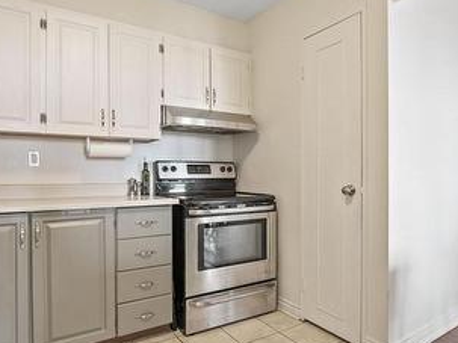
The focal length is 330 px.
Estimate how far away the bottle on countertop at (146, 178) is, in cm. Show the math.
Edge pixels: (145, 160), (145, 196)
Physical size ≈ 29.3 cm
Size in pixels = 196 − 160 = 36 px
Depth = focal length × physical size / size in pixels = 330 × 29.3 / 36 = 268.6 cm
